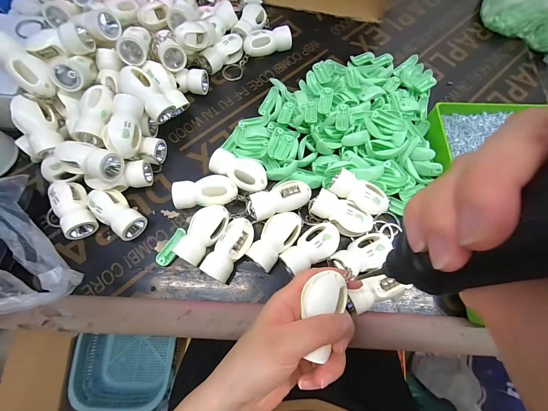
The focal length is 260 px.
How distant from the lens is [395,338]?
24.1cm

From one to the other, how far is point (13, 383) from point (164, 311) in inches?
29.29

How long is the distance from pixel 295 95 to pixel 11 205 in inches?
12.56

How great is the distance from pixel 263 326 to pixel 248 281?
0.078 m

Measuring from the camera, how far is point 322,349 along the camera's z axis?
0.670 feet

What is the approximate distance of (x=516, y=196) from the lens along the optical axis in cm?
7.9

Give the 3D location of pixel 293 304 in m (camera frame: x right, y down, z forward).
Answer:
(0.016, 0.081, 0.216)

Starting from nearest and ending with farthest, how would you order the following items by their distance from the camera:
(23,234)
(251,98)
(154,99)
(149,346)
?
(23,234), (154,99), (251,98), (149,346)

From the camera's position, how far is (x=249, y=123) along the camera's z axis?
0.339 metres

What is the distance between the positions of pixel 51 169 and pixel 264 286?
10.18 inches

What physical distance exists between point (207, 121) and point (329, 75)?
0.175 meters

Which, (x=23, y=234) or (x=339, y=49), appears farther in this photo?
(x=339, y=49)

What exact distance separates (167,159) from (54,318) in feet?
0.639

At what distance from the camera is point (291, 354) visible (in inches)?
7.13

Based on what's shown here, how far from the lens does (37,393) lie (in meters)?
0.640

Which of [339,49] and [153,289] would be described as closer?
[153,289]

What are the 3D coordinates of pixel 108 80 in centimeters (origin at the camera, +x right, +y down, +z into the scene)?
(-19.3, -14.6, 30.8)

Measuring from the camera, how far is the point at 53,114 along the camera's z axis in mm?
291

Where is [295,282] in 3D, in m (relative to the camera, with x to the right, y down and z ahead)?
(0.018, 0.065, 0.223)

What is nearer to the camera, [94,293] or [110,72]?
[94,293]

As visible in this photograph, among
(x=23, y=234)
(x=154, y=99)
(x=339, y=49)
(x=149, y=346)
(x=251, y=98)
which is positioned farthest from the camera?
(x=149, y=346)

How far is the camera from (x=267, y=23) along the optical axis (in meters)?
0.404

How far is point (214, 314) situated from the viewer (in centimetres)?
25.8
